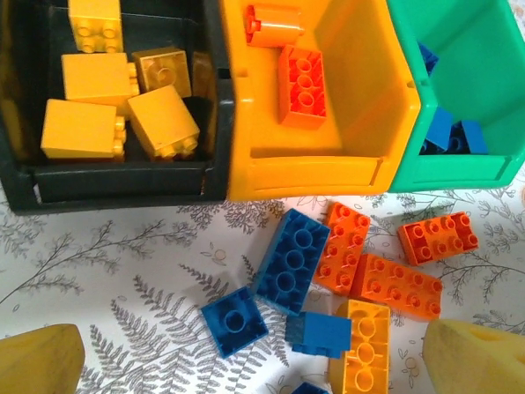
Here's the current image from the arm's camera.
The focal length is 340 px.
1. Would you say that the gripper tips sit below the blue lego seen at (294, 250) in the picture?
Yes.
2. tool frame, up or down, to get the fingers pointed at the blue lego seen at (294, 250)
Down.
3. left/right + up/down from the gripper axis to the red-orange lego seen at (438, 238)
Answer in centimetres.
Right 15 centimetres, down 6 centimetres.
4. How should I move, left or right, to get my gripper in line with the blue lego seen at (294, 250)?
Right.
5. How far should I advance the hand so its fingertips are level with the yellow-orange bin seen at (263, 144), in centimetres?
About 19 centimetres.
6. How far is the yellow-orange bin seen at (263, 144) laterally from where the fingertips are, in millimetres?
Right 11 millimetres.
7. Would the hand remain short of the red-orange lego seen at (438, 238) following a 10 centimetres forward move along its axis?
Yes.
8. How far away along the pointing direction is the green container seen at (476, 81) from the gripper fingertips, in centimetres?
About 25 centimetres.
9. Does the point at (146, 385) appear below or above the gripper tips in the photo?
Below.
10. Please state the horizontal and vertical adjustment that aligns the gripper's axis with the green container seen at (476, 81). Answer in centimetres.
Right 20 centimetres, up 5 centimetres.
